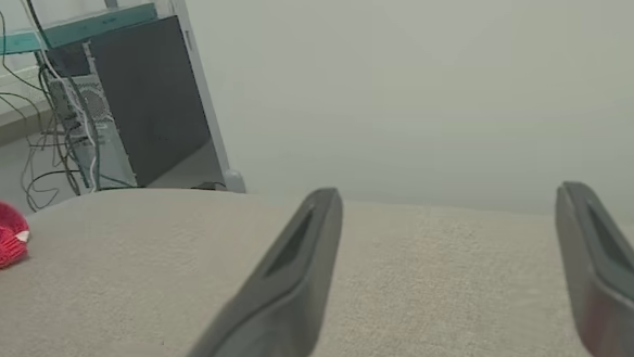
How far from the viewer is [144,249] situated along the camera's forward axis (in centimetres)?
53.7

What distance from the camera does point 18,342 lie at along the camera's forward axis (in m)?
0.435

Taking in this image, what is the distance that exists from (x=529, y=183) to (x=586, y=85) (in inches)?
6.86

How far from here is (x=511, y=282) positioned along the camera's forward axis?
0.362 meters

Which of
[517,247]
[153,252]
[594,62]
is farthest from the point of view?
[594,62]

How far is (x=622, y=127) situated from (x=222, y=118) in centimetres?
69.7

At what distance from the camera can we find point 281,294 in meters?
0.083

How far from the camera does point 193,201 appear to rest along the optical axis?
0.638 metres

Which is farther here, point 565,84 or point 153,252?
point 565,84

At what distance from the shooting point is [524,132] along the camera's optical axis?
72.6 cm

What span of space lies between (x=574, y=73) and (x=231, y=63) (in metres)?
0.584

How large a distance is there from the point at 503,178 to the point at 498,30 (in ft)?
0.733

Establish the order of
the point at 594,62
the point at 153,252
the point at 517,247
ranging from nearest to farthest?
the point at 517,247
the point at 153,252
the point at 594,62

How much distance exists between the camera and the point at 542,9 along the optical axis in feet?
2.112

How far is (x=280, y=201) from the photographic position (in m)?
0.595

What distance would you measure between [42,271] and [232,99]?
21.08 inches

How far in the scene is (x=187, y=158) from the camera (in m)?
2.091

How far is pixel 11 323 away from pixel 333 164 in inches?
22.24

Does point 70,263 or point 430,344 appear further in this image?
point 70,263

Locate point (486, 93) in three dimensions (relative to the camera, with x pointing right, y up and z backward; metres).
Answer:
(0.239, 0.121, -0.735)

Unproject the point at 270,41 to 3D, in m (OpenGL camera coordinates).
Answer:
(-0.074, 0.225, -0.911)

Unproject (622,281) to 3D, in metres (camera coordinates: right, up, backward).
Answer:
(0.045, -0.016, -0.074)
